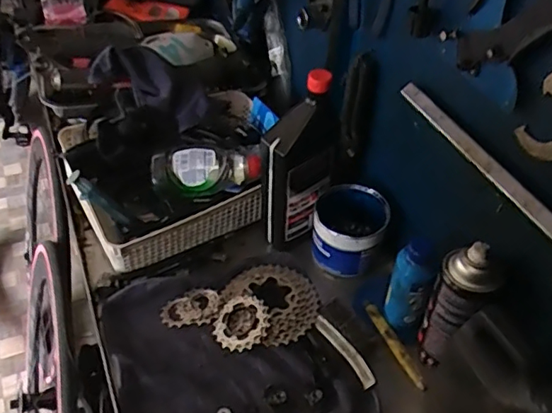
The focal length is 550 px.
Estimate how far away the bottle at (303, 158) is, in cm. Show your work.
Edge pixels: (308, 73), (286, 247)
Physical size ≈ 23.7 cm
Size in pixels = √((308 - 286)² + (247 - 73)²) = 175 px
Distance = focal length · physical size / size in pixels = 550 · 23.7 / 175 = 74.5 cm
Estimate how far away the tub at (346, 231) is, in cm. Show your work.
Edge pixels: (349, 184), (349, 277)
Physical size ≈ 13.2 cm
Size in pixels = 277 - 184 = 93 px
Distance = focal length · physical size / size in pixels = 550 · 13.2 / 93 = 78.1 cm
